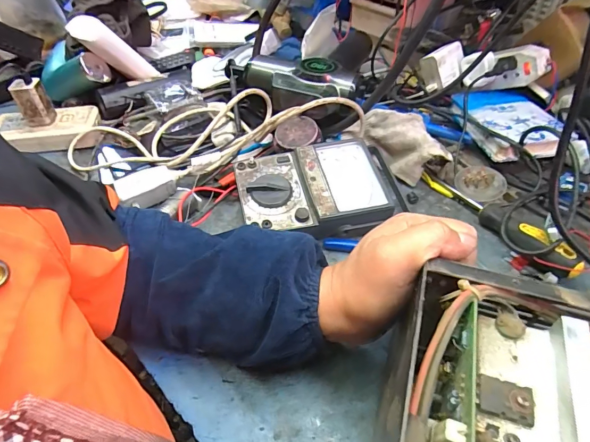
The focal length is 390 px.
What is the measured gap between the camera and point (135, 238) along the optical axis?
1.059ft

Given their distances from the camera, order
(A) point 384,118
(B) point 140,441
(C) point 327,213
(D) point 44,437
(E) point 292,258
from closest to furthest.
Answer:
(D) point 44,437 → (B) point 140,441 → (E) point 292,258 → (C) point 327,213 → (A) point 384,118

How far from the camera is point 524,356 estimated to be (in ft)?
0.757

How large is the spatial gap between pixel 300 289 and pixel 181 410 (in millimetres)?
152

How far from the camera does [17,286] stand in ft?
0.432

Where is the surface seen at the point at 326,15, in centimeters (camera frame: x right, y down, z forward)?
(5.3, -35.2, 67.1)

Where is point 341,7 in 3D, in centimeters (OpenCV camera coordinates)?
(8.6, -40.2, 73.8)

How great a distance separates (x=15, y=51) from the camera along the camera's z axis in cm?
64.7

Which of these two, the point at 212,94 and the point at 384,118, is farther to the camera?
the point at 212,94

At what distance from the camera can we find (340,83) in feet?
1.699

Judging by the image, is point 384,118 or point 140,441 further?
point 384,118

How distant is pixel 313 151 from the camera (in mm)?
475

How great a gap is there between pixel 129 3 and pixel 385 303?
58.1cm

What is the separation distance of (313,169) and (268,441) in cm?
28.0

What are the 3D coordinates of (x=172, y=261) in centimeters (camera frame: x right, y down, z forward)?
(-9.6, 3.1, 30.2)

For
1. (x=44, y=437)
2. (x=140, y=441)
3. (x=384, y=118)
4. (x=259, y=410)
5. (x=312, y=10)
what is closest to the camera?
(x=44, y=437)

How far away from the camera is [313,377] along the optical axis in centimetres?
34.2

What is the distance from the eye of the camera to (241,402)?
1.071 ft

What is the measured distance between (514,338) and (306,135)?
1.120ft

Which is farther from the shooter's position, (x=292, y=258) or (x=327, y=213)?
(x=327, y=213)

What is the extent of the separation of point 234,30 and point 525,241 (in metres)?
0.626

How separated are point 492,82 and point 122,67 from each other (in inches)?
21.82

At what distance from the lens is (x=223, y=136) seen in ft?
1.779
